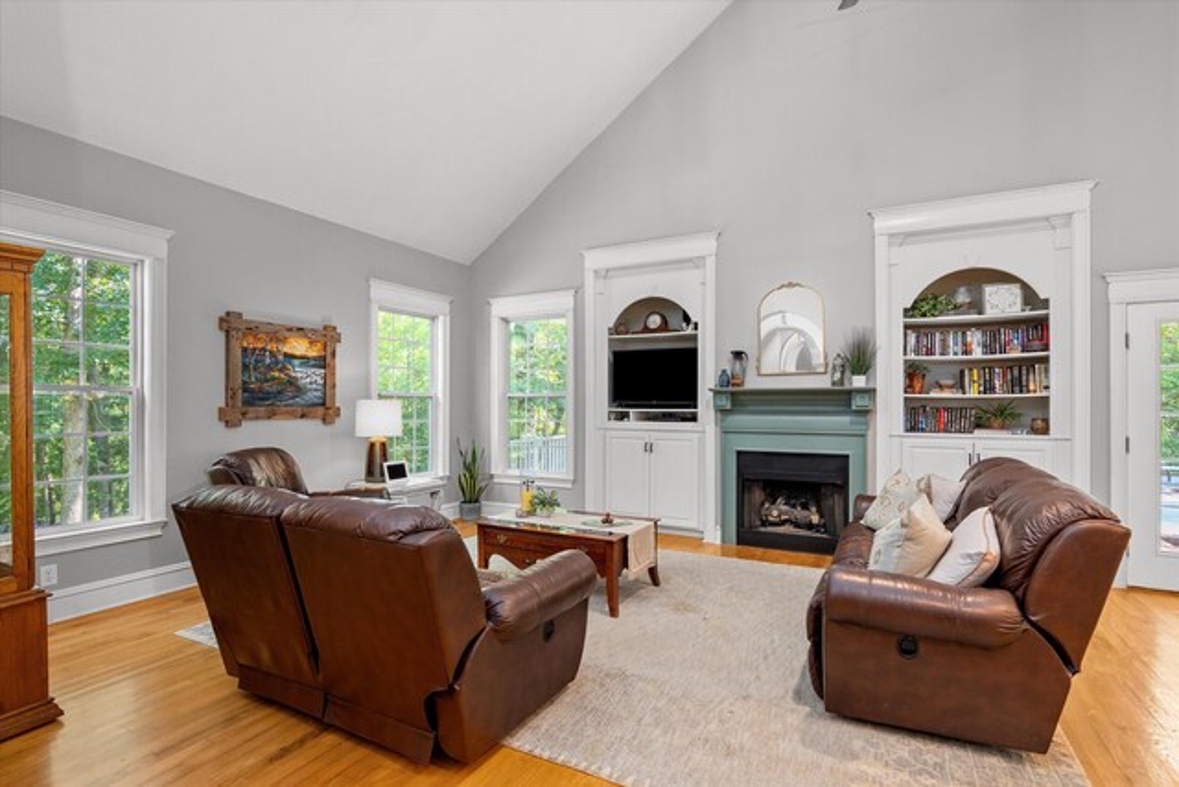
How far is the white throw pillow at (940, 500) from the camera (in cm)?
340.6
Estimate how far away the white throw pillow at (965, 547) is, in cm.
223.6
